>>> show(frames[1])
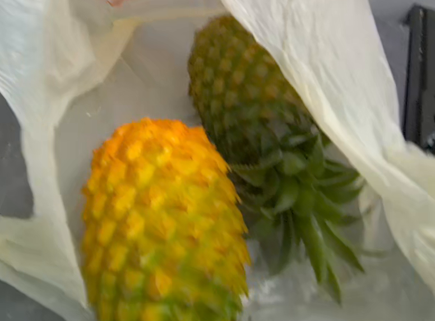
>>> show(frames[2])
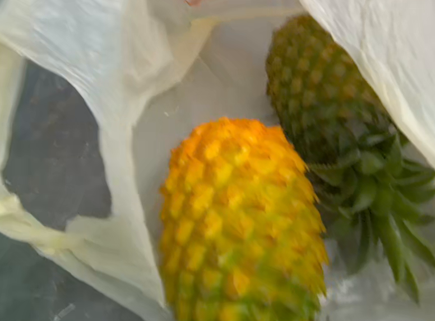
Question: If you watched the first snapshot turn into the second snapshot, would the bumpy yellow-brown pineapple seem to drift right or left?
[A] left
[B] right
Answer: B

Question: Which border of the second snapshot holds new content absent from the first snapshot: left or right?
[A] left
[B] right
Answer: A

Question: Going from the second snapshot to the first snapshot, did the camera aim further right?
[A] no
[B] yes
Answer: B

